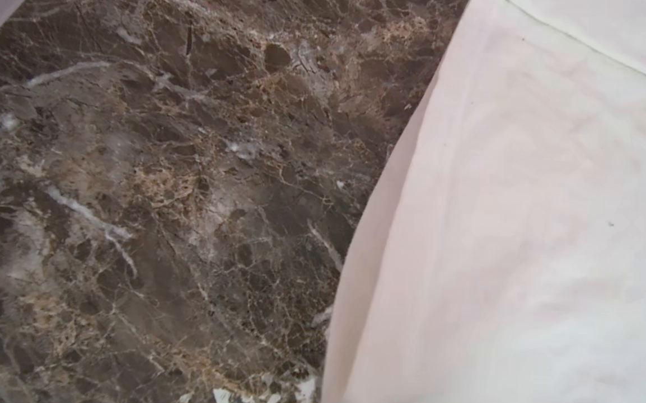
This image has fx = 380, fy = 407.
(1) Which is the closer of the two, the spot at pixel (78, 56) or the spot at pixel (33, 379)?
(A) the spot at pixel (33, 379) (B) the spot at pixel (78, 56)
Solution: (A)
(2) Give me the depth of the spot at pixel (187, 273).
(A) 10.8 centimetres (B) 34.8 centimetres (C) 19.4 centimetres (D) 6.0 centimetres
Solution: (C)
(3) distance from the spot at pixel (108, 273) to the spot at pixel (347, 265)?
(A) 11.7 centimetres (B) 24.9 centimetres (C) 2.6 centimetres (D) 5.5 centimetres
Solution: (A)
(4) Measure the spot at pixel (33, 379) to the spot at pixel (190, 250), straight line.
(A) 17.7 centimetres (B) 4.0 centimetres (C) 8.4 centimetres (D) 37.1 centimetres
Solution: (C)
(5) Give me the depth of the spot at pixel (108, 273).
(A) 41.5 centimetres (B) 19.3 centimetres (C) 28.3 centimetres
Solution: (B)
